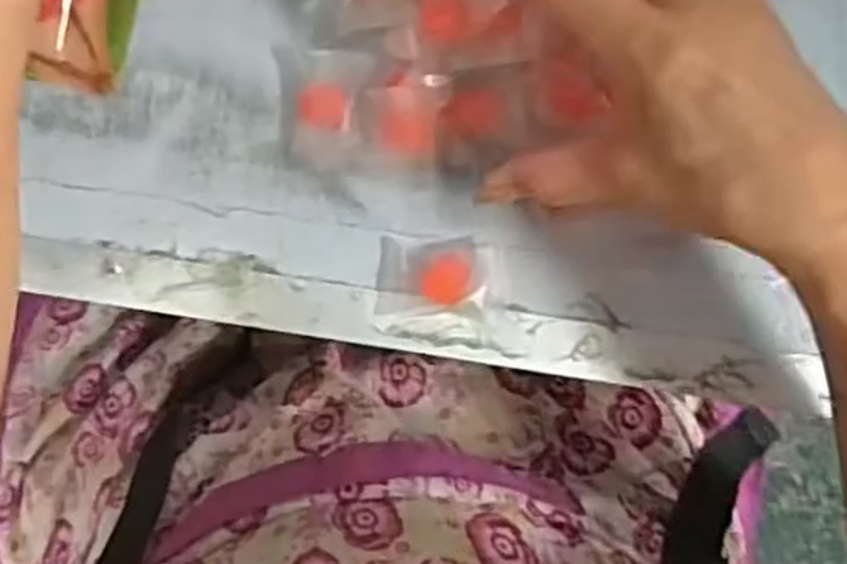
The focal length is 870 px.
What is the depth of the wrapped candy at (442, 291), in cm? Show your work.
Endpoints: (374, 317), (496, 318)
Real size ≈ 5.2 cm
Size in the image = sqrt((496 - 374)^2 + (318 - 317)^2) = 122 px
Distance = focal length * real size / size in the image = 870 * 5.2 / 122 = 37.1 cm
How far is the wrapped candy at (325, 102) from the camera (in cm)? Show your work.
Endpoints: (324, 49), (324, 172)
Real size ≈ 5.3 cm
Size in the image = 172 - 49 = 123 px
Distance = focal length * real size / size in the image = 870 * 5.3 / 123 = 37.5 cm
